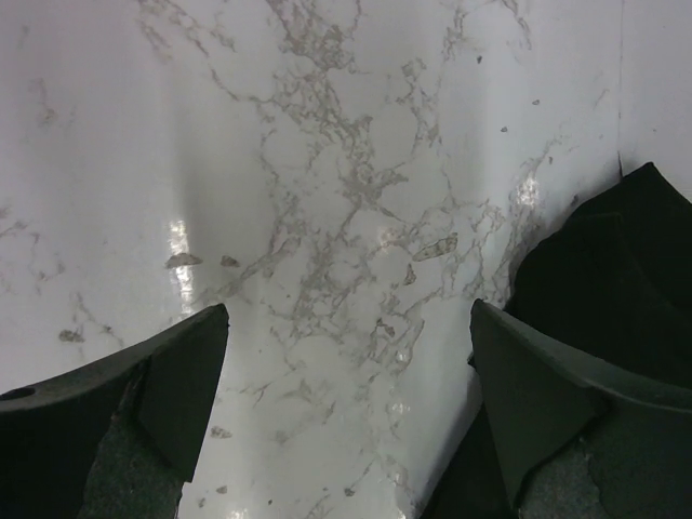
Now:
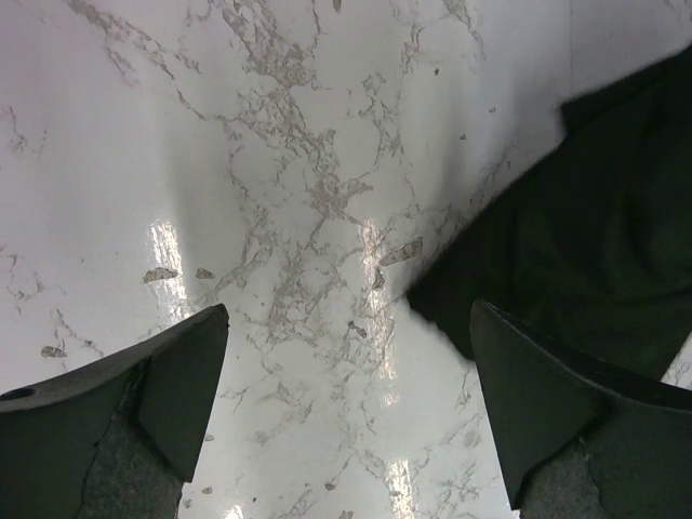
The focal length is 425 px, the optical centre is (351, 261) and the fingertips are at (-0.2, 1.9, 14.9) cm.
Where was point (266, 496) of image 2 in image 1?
[282, 499]
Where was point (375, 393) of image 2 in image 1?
[401, 395]
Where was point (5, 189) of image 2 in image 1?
[31, 165]
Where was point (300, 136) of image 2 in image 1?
[335, 122]
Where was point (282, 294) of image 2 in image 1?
[309, 287]
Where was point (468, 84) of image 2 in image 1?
[512, 74]
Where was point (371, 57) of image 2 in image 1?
[412, 42]
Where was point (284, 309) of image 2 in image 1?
[311, 303]
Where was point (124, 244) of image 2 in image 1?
[149, 227]
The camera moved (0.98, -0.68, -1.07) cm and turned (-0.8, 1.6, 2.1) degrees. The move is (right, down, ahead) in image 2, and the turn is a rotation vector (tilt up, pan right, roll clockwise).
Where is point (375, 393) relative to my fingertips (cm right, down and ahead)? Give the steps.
Same point in image 1: (401, 395)
Lens distortion: small
With the camera's turn undone = (401, 395) rotated by (0.8, -1.6, -2.1) degrees = (394, 386)
Disparity in x = 394 - 375 = 19 px
Pixels from centre = 394 - 351 = 43 px
Depth = (focal length · move right - pixels from centre · move ahead) / disparity = (425 · 0.98 - 43 · (-1.07)) / 19 = (416.5 - (-46.01)) / 19 = 462.51 / 19 = 24.3 cm
Right of the camera = (x - centre x) · depth / focal length = (375 - 351) · 24.3 / 425 = 1.4 cm
Down from the camera = (y - centre y) · depth / focal length = (393 - 261) · 24.3 / 425 = 7.5 cm
Offset = (right, down, depth) - fingertips = (1.4, 7.5, 24.3) - (-0.2, 1.9, 14.9) = (1.6, 5.6, 9.4) cm
Between the fingers? no
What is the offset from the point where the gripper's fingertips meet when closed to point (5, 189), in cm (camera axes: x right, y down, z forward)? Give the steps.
Same point in image 1: (31, 165)
Lens distortion: small
With the camera's turn undone = (31, 165) rotated by (0.8, -1.6, -2.1) degrees = (7, 169)
Disparity in y = 169 - 189 = -20 px
Pixels from centre = 169 - 261 = -92 px
Depth = (focal length · move down - pixels from centre · move ahead) / disparity = (425 · (-0.68) - (-92) · (-1.07)) / (-20) = (-289 - 98.44) / (-20) = -387.44 / (-20) = 19.4 cm
Right of the camera ≈ -16.0 cm
Down from the camera ≈ -3.3 cm
Offset = (right, down, depth) - fingertips = (-16.0, -3.3, 19.4) - (-0.2, 1.9, 14.9) = (-15.8, -5.2, 4.5) cm
Between the fingers? no
